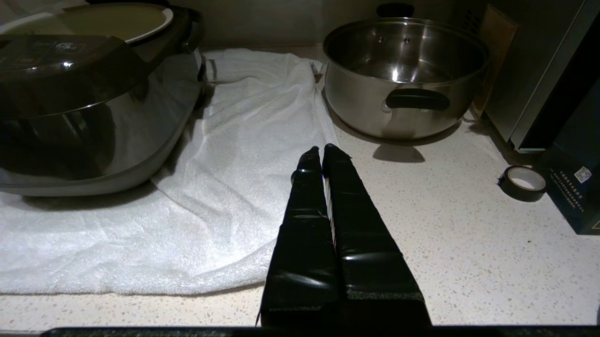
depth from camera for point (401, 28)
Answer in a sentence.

In camera coordinates, point (401, 28) has a depth of 577 millimeters.

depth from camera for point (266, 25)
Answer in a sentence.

In camera coordinates, point (266, 25) has a depth of 675 millimeters.

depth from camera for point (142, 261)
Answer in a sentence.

In camera coordinates, point (142, 261) has a depth of 342 millimeters.

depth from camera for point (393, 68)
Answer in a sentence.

In camera coordinates, point (393, 68) has a depth of 589 millimeters.

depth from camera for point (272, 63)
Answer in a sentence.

In camera coordinates, point (272, 63) has a depth of 652 millimeters.

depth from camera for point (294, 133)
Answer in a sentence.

In camera coordinates, point (294, 133) has a depth of 503 millimeters.

